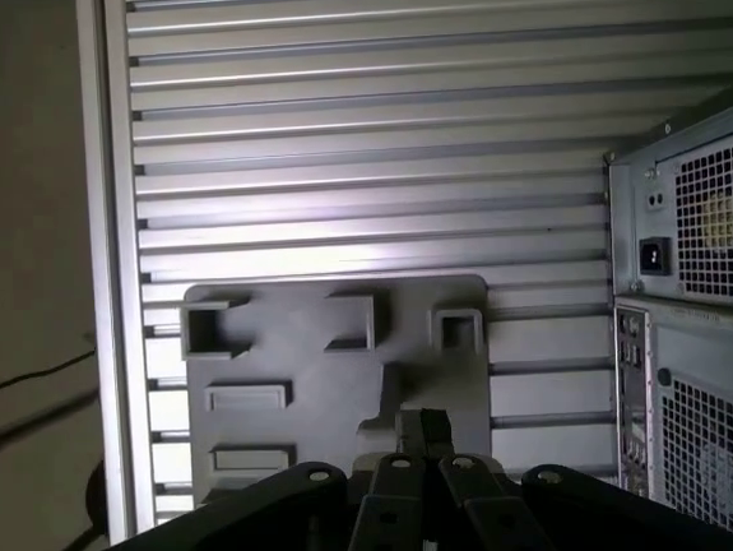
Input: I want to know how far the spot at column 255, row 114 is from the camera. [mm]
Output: around 366 mm
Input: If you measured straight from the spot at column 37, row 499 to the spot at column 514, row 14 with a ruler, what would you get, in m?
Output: around 1.461 m
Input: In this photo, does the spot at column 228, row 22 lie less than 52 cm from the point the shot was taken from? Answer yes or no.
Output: yes
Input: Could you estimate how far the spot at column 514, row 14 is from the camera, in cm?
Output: around 35.0 cm
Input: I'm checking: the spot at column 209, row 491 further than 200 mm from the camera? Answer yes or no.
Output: yes
